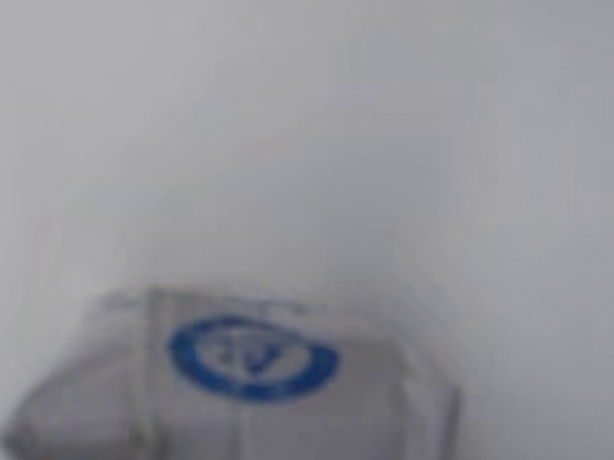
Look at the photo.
Point (575, 400) has a depth from the camera of 17.7cm.
The depth of point (373, 257) is 17.1cm.
Measured in 3D, the distance from point (128, 17) to point (373, 257) is 5.6cm.
The distance from the camera to point (123, 148) is 16.6cm.
